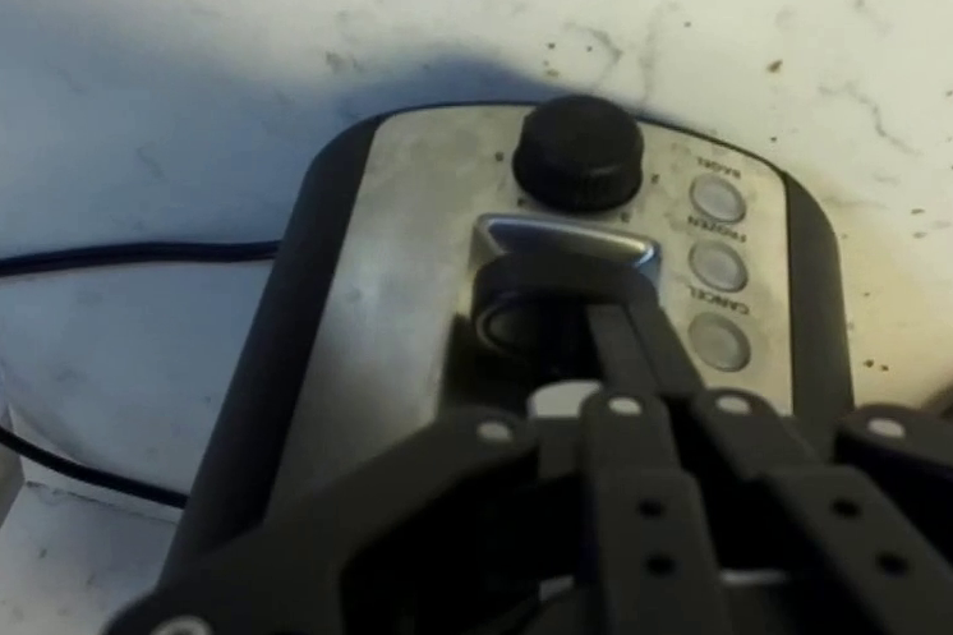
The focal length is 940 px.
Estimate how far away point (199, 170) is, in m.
0.29
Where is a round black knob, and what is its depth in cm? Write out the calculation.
Location: (578, 157)
Edge pixels: (514, 153), (641, 153)
Apparent span = 641 - 514 = 127 px
Actual span ≈ 2.8 cm
Depth = focal length × actual span / apparent span = 940 × 2.8 / 127 = 20.7 cm
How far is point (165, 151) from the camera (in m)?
0.28
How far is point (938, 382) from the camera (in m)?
0.31
